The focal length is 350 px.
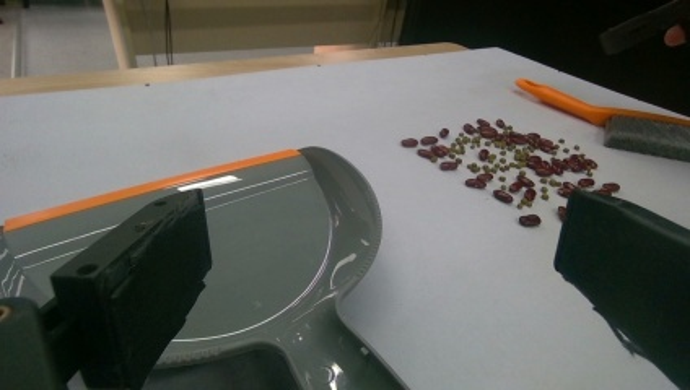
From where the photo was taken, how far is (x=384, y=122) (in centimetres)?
34.4

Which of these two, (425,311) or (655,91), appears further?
(655,91)

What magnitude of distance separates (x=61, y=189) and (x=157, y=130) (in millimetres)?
86

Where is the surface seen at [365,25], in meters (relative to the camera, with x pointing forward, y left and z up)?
(1.745, -0.100, 0.843)

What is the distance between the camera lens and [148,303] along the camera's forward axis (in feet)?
0.215

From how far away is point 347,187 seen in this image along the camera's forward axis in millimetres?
221

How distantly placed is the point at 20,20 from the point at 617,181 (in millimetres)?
3509

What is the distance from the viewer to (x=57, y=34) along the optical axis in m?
2.318

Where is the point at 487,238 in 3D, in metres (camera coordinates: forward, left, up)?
(0.229, -0.092, -0.028)

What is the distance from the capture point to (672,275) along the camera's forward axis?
0.066 meters

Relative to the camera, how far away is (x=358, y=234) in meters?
0.187

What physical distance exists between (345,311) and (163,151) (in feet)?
0.590

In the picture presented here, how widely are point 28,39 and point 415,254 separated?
300.6cm

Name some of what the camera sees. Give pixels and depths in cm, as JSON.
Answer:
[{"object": "brush", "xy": [617, 122], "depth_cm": 38.6}, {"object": "beans", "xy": [513, 163], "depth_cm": 30.6}, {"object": "dustpan", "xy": [267, 244], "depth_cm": 19.7}]

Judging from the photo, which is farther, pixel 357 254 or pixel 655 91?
pixel 655 91

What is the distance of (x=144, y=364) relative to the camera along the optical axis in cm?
6.4

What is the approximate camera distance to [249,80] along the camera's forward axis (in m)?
0.383

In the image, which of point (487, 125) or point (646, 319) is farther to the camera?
point (487, 125)
